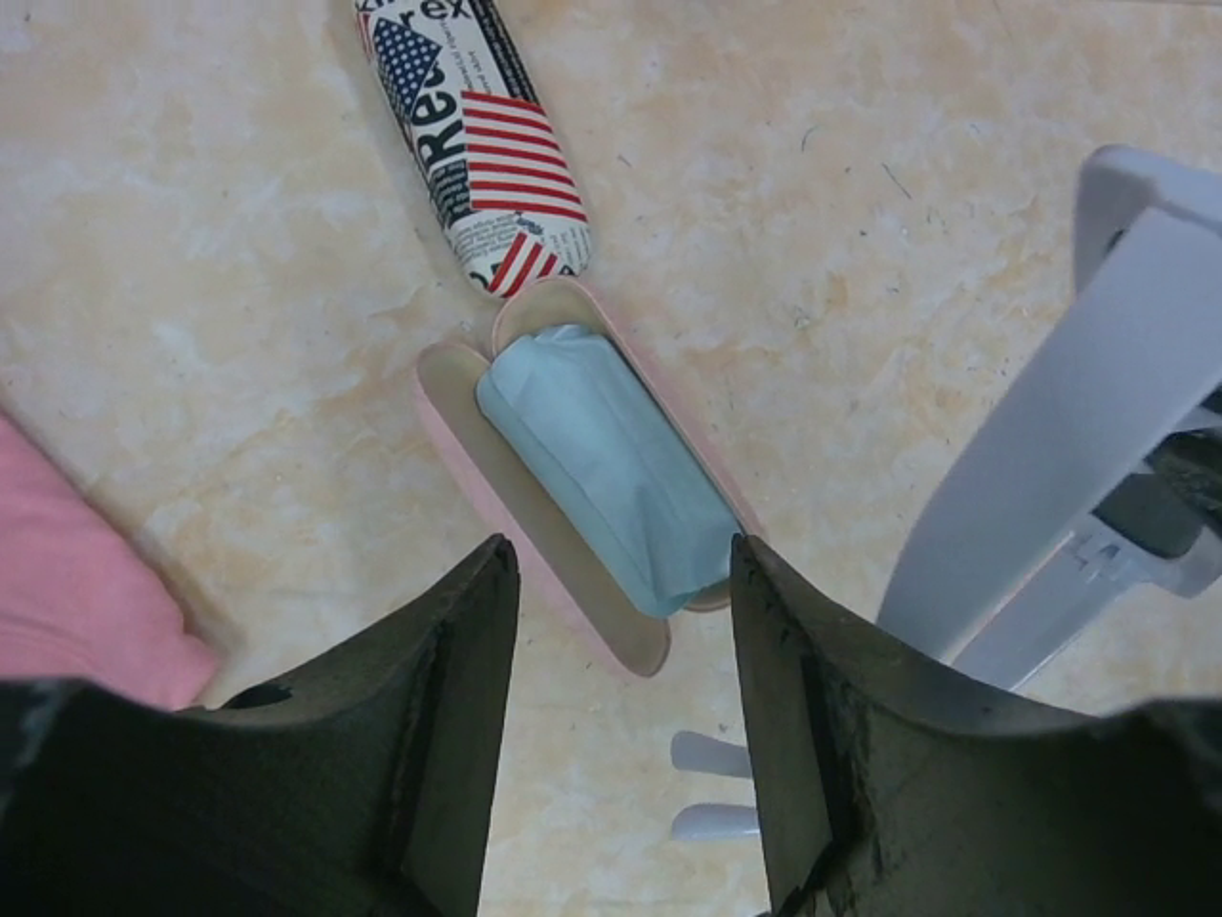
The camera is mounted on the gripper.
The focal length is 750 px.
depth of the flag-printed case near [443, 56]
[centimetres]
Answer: Somewhere near 30.7 centimetres.
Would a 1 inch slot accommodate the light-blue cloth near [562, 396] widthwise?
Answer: No
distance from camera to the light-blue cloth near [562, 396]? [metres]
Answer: That's 0.329 metres.
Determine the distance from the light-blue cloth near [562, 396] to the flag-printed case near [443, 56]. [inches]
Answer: The distance is about 5.9 inches.
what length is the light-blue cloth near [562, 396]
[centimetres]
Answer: 13.3 centimetres, roughly.
